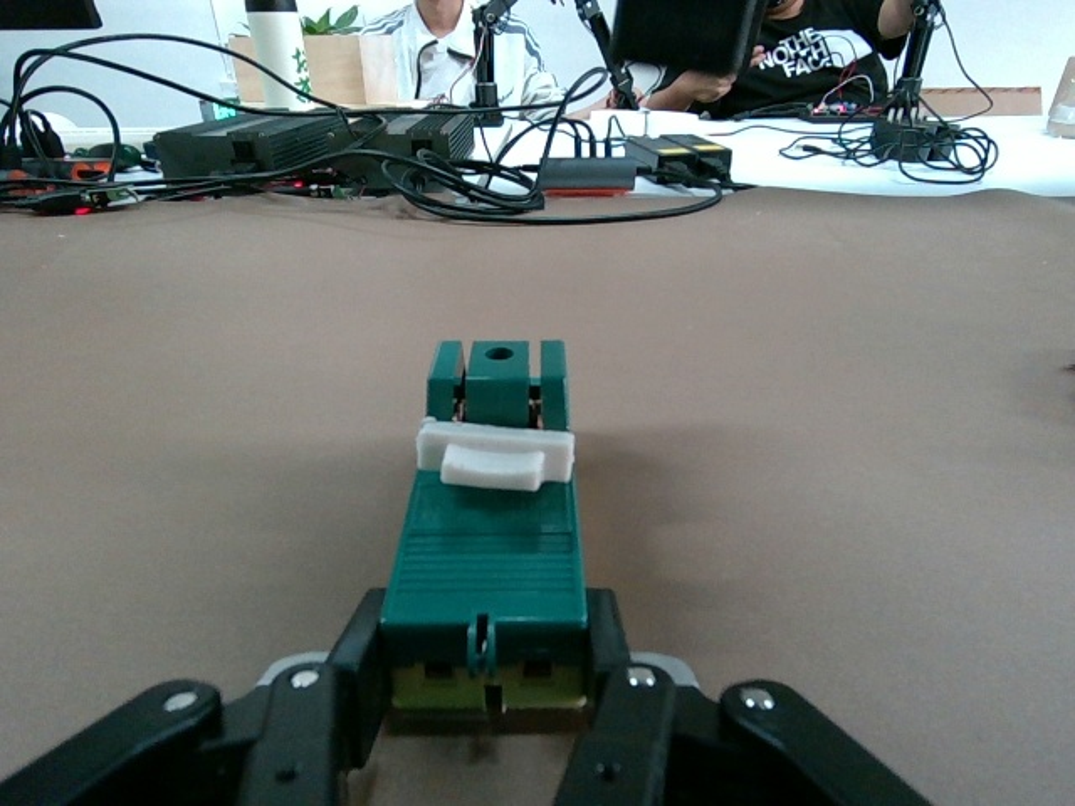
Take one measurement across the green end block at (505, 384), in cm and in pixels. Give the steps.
True span ≈ 1.8 cm
Edges: (466, 384), (529, 384)
Apparent span = 529 − 466 = 63 px
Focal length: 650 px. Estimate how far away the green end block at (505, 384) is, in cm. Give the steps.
Distance = focal length × true span ÷ apparent span = 650 × 1.8 ÷ 63 = 18.6 cm
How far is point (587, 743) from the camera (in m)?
0.09
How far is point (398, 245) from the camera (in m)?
0.48
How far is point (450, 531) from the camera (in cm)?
15.4
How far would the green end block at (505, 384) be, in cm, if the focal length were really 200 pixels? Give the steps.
Distance = focal length × true span ÷ apparent span = 200 × 1.8 ÷ 63 = 5.7 cm
